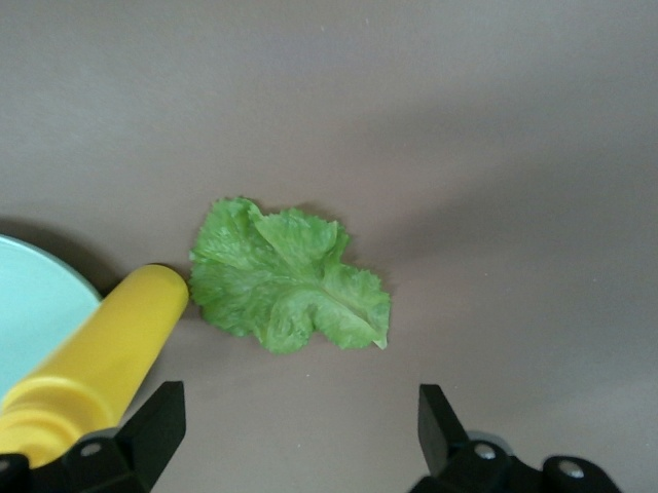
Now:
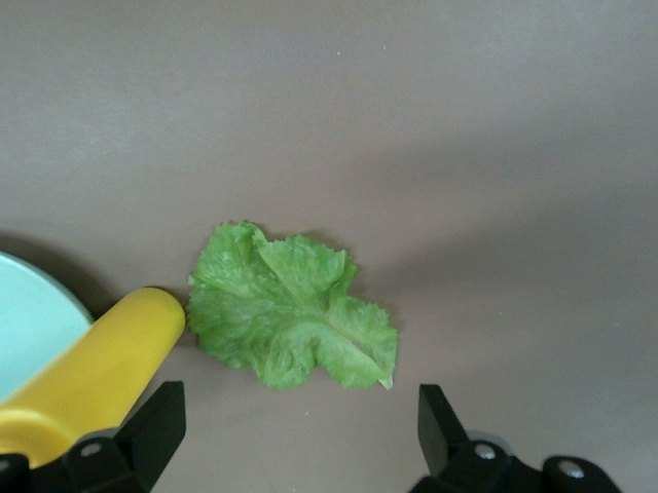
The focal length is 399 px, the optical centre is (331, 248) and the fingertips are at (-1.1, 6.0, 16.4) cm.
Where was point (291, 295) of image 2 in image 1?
[288, 265]
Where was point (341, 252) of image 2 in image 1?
[333, 222]
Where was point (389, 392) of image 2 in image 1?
[384, 352]
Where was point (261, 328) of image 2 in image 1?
[261, 297]
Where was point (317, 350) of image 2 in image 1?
[314, 316]
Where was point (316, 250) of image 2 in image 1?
[309, 221]
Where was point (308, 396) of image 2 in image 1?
[309, 359]
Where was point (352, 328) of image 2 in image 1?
[346, 293]
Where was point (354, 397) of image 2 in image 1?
[351, 358]
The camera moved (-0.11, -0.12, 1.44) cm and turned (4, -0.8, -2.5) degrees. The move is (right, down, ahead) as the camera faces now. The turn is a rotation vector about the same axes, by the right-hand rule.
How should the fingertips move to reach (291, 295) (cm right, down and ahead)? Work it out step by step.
Match in image 1: (288, 265)
Lens distortion: small
With the camera's turn undone = (288, 265) rotated by (-4, 0.8, 2.5) degrees = (292, 291)
Shift in y = 291 − 295 = -4 px, too small to triangulate
Estimated depth ≈ 27.7 cm
Right of the camera = (x − centre x) × depth / focal length = (291 − 331) × 27.7 / 399 = -2.8 cm
Down from the camera = (y − centre y) × depth / focal length = (295 − 248) × 27.7 / 399 = 3.3 cm
From the fingertips = (right, down, depth) − fingertips = (-2.8, 3.3, 27.7) − (-1.1, 6.0, 16.4) = (-1.7, -2.7, 11.3) cm
Between the fingers? no
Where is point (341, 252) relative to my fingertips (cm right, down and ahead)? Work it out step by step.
Match in image 1: (333, 222)
Lens distortion: small
With the camera's turn undone = (333, 222) rotated by (-4, 0.8, 2.5) degrees = (339, 250)
Shift in x = 339 − 341 = -2 px, too small to triangulate
Estimated depth ≈ 26.9 cm
Right of the camera = (x − centre x) × depth / focal length = (341 − 331) × 26.9 / 399 = 0.7 cm
Down from the camera = (y − centre y) × depth / focal length = (252 − 248) × 26.9 / 399 = 0.3 cm
From the fingertips = (right, down, depth) − fingertips = (0.7, 0.3, 26.9) − (-1.1, 6.0, 16.4) = (1.8, -5.7, 10.5) cm
Between the fingers? no
